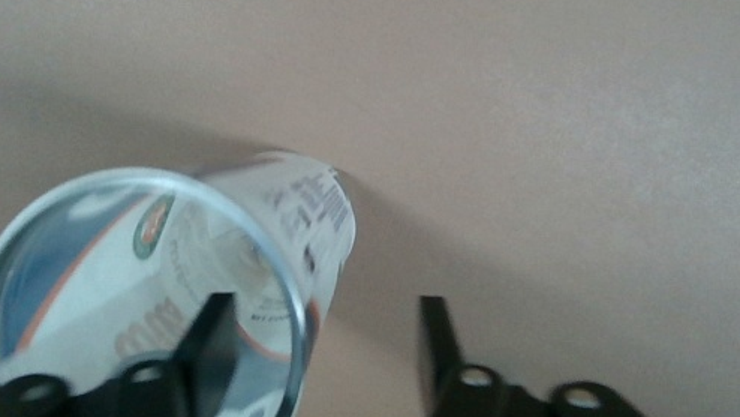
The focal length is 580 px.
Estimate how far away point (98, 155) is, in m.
0.329
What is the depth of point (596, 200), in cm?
32.8
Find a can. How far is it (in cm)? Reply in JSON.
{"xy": [96, 279], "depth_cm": 16.4}
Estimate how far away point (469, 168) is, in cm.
32.8
